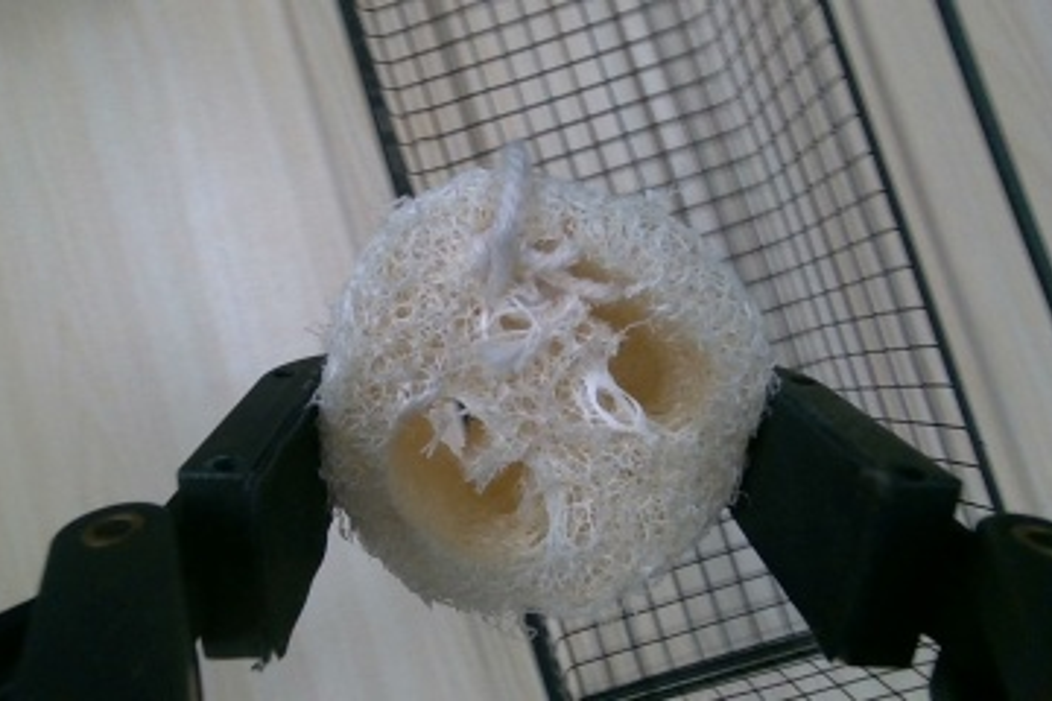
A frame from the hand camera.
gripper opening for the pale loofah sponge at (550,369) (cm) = 5.0
